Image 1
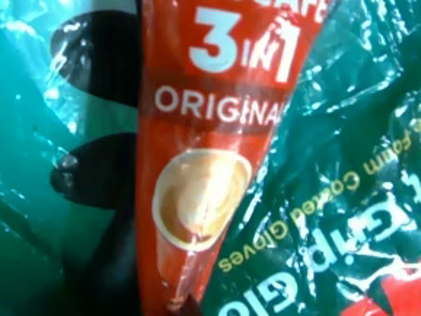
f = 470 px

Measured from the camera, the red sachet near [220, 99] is 76 mm away.
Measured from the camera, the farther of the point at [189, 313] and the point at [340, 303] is the point at [340, 303].
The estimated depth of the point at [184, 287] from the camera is 80 mm.
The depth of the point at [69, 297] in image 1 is 87 mm.
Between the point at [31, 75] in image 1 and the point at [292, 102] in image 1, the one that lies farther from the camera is the point at [292, 102] in image 1.
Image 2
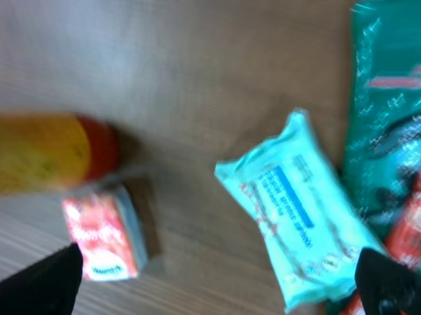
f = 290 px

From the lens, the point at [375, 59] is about 189 mm away.
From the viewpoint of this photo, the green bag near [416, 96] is 184 mm away.
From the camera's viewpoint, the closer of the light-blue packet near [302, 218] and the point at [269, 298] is the light-blue packet near [302, 218].
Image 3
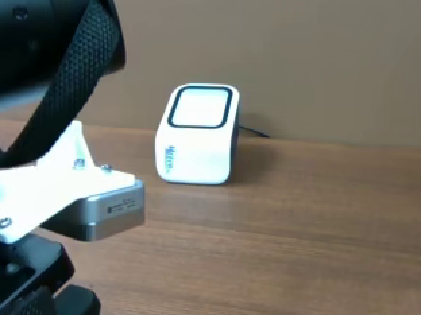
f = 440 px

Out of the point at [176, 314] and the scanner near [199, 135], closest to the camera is the point at [176, 314].
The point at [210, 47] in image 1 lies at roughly 75 mm from the camera.
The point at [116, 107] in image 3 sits 695 mm from the camera.
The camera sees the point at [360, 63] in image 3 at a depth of 558 mm.
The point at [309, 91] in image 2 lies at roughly 220 mm from the camera.
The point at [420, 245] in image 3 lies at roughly 397 mm from the camera.
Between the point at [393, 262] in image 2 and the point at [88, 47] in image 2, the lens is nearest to the point at [393, 262] in image 2.
